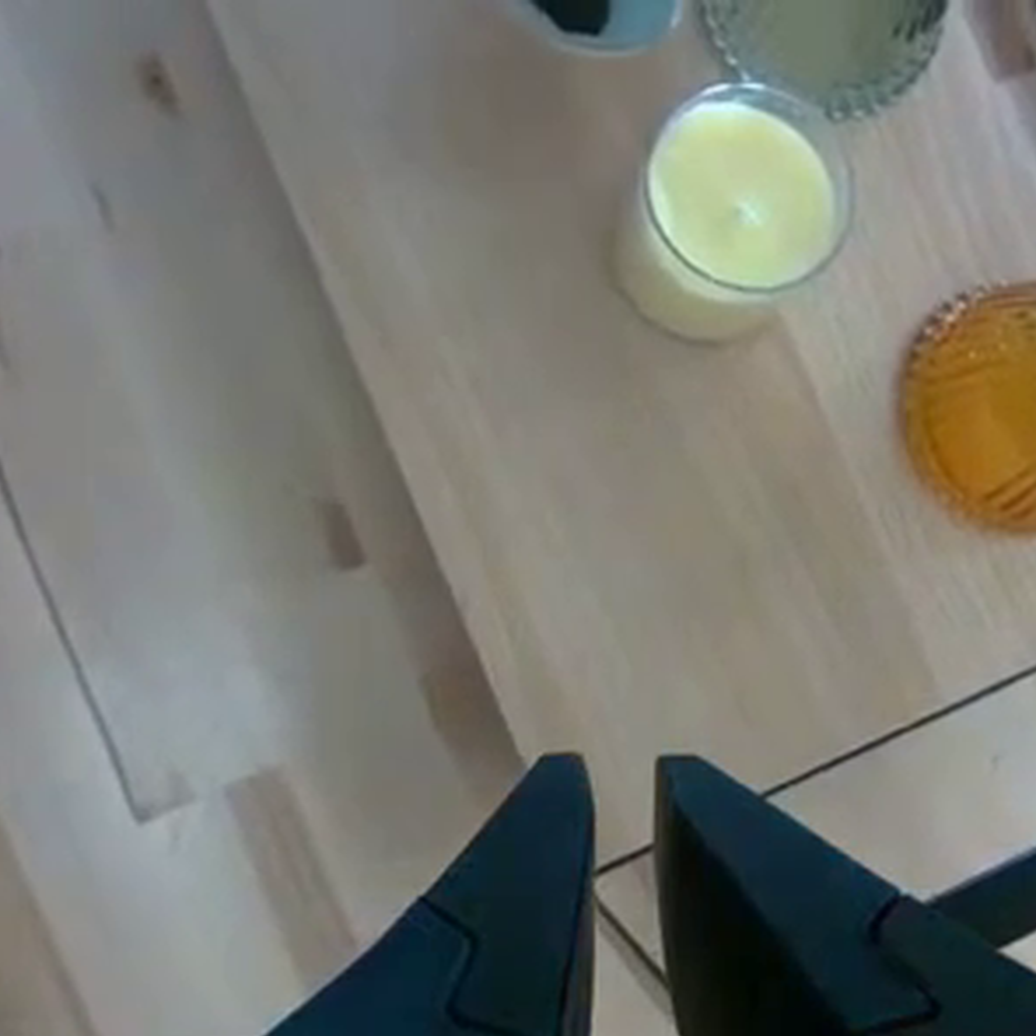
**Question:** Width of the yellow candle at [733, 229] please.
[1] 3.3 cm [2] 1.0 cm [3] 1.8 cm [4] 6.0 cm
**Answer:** 4

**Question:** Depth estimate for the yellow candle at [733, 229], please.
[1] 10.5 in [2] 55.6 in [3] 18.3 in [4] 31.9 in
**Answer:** 1

